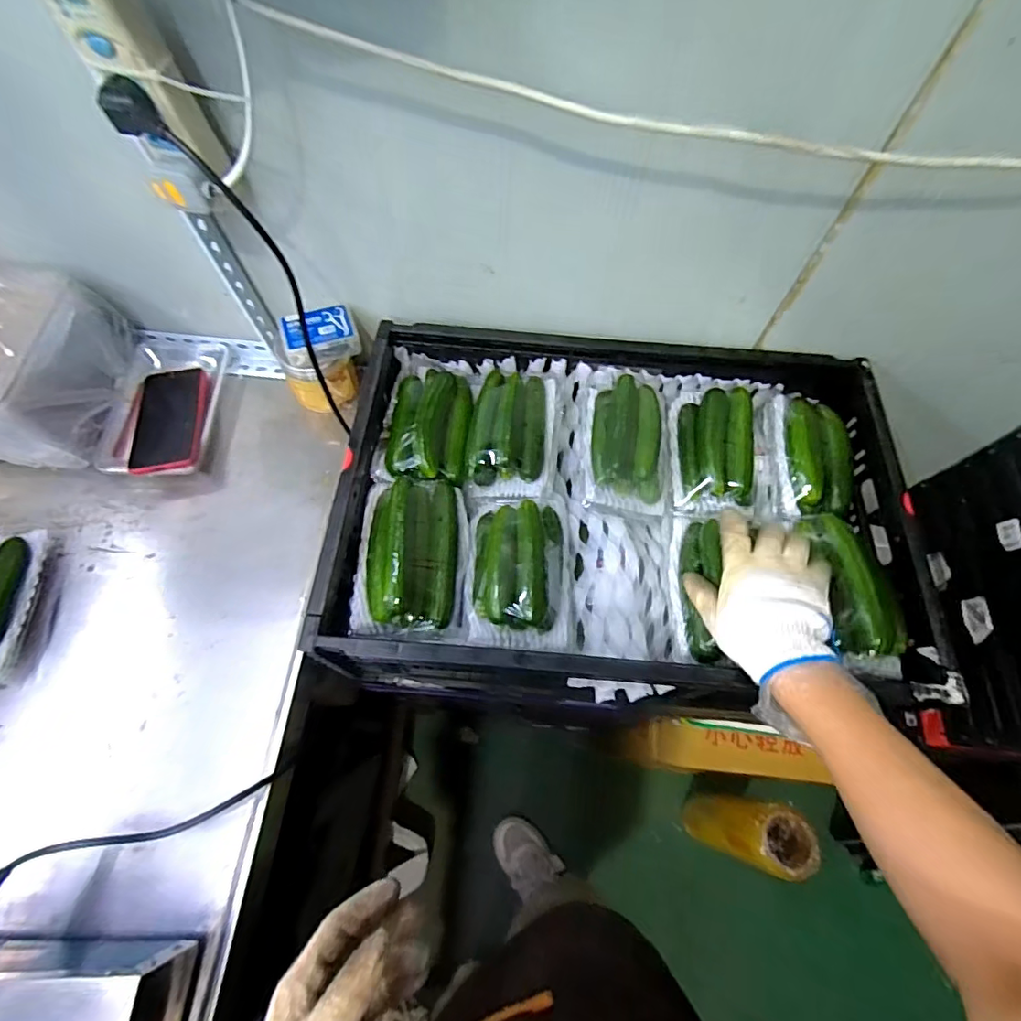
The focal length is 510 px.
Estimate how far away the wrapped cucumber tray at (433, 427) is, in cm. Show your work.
Edge pixels: (436, 367), (421, 479)
Physical size ~ 13.4 cm
Size in pixels = sqrt((436 - 421)**2 + (479 - 367)**2) = 113 px
Depth = focal length * physical size / size in pixels = 510 * 13.4 / 113 = 60.5 cm
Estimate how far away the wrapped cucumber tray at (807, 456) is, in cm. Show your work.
Edge pixels: (791, 393), (791, 519)
Physical size ~ 15.3 cm
Size in pixels = 519 - 393 = 126 px
Depth = focal length * physical size / size in pixels = 510 * 15.3 / 126 = 61.9 cm
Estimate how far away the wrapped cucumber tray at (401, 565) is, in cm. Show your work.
Edge pixels: (421, 479), (400, 634)
Physical size ~ 16.0 cm
Size in pixels = sqrt((421 - 400)**2 + (634 - 479)**2) = 156 px
Depth = focal length * physical size / size in pixels = 510 * 16.0 / 156 = 52.3 cm
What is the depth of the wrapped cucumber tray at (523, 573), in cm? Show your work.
Edge pixels: (521, 498), (520, 649)
Physical size ~ 15.6 cm
Size in pixels = sqrt((521 - 520)**2 + (649 - 498)**2) = 151 px
Depth = focal length * physical size / size in pixels = 510 * 15.6 / 151 = 52.7 cm
